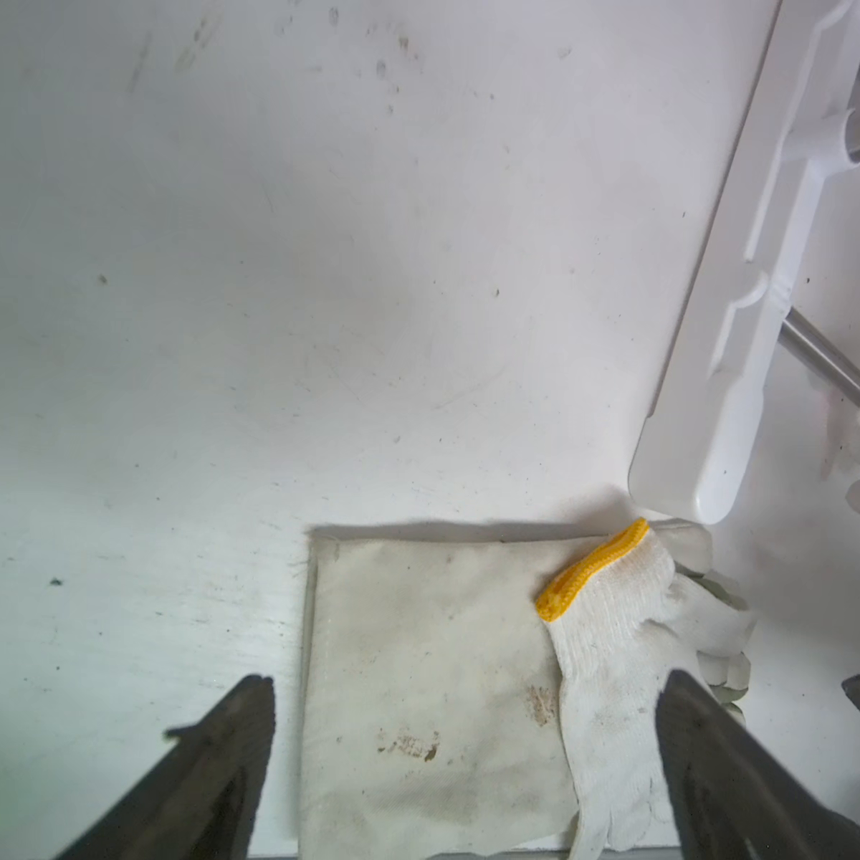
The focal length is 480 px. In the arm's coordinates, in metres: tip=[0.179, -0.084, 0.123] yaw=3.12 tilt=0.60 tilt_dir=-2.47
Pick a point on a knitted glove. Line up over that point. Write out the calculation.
Knitted glove: at (608, 656)
Going straight down, the gripper lands at: (335, 530)
Gap right in the picture ≈ 0.133 m
Gap up in the picture ≈ -0.076 m
Picture right, in the arm's axes = (cos(yaw), sin(yaw)) = (cos(3.12), sin(3.12)) = (-1.000, 0.022)
Picture up, in the arm's axes = (-sin(yaw), cos(yaw)) = (-0.022, -1.000)
Move = gap right × picture right + gap up × picture up = 0.133 × (-1.000, 0.022) + (-0.076) × (-0.022, -1.000) = (-0.131, 0.079) m
New position = tip + move = (0.179, -0.084) + (-0.131, 0.079) = (0.048, -0.005) m
Distance to move = √((-0.131)² + 0.079²) = 0.153 m
Lined up to begin with (within 0.02 m)? 0.153 ≥ 0.02, so no
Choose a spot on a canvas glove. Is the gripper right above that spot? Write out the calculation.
Canvas glove: at (430, 671)
Going straight down, the gripper lands at: (335, 530)
Gap right in the picture ≈ 0.036 m
Gap up in the picture ≈ -0.060 m
Picture right, in the arm's axes = (cos(yaw), sin(yaw)) = (cos(3.12), sin(3.12)) = (-1.000, 0.022)
Picture up, in the arm's axes = (-sin(yaw), cos(yaw)) = (-0.022, -1.000)
Move = gap right × picture right + gap up × picture up = 0.036 × (-1.000, 0.022) + (-0.060) × (-0.022, -1.000) = (-0.035, 0.061) m
New position = tip + move = (0.179, -0.084) + (-0.035, 0.061) = (0.144, -0.023) m
Distance to move = √((-0.035)² + 0.061²) = 0.070 m
Lined up (within 0.02 m)? 0.070 ≥ 0.02, so no
